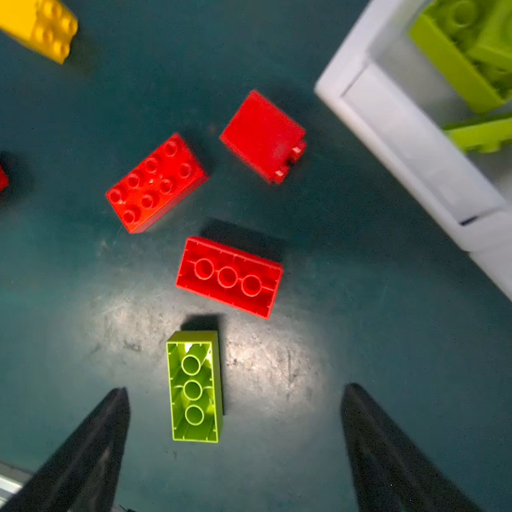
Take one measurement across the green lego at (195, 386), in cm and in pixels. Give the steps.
Real size ≈ 3.6 cm
Edge pixels: (169, 388), (221, 385)
Size in the image = √((221 − 169)² + (388 − 385)²) = 52 px
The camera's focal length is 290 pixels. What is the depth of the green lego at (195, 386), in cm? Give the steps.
Distance from the camera = focal length × real size / size in the image = 290 × 3.6 / 52 = 20.1 cm
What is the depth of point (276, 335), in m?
0.203
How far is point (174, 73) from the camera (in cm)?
20.5
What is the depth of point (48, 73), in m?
0.222
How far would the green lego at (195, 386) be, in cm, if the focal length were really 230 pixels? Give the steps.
Distance from the camera = focal length × real size / size in the image = 230 × 3.6 / 52 = 15.9 cm
